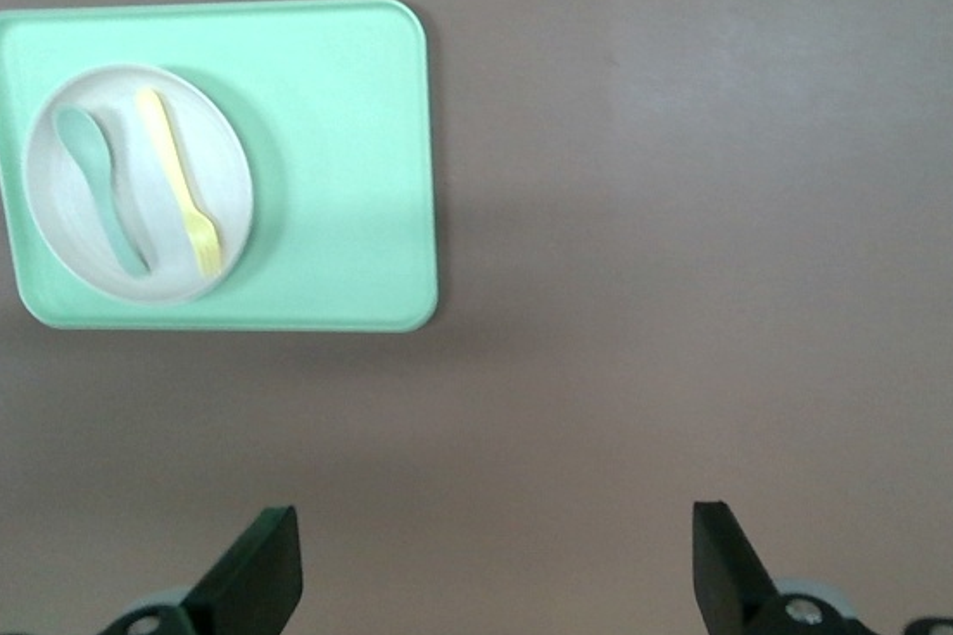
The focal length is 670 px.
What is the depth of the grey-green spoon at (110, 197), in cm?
53.3
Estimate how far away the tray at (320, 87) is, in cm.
55.5
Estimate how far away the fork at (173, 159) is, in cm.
54.3
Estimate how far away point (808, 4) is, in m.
0.491
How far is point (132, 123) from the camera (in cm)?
55.0
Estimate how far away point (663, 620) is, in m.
0.598
